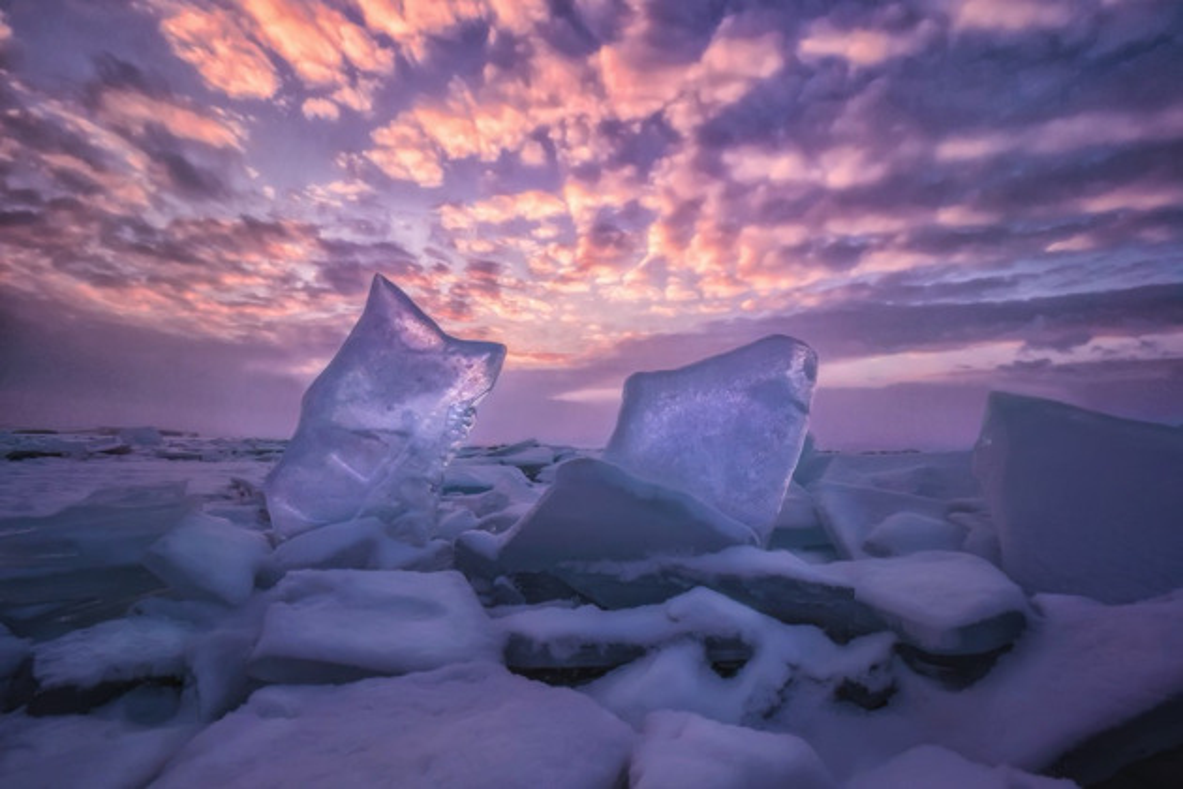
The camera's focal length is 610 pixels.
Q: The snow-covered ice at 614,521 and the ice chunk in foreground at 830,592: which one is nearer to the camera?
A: The ice chunk in foreground is closest.
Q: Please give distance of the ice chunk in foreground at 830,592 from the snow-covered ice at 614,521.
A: Looks like 1.6 ft.
